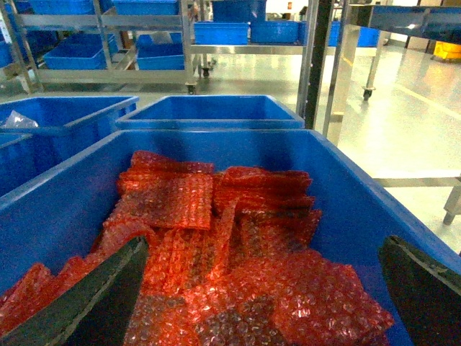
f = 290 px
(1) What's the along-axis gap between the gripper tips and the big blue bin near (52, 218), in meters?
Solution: About 0.16 m, forward only.
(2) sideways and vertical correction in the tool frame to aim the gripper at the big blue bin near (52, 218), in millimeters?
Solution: Move 202 mm left and 113 mm down.
